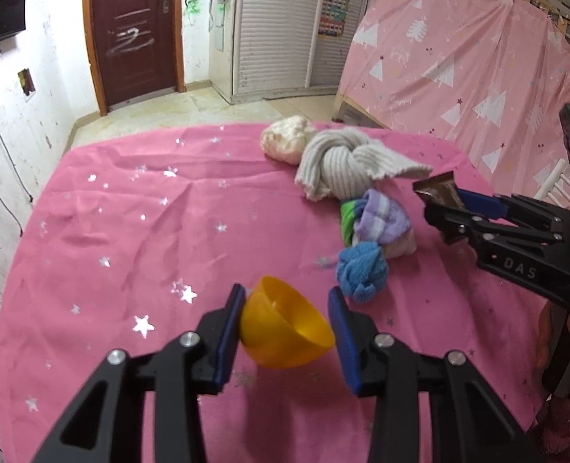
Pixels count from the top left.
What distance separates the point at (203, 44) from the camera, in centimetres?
181.3 centimetres.
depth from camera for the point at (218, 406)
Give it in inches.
4.1 inches.
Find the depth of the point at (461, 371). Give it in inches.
2.1 inches.
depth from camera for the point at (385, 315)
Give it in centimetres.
14.7 centimetres.
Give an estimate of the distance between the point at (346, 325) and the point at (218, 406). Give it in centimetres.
8.2 centimetres.
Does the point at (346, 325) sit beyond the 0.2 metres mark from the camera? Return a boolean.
False
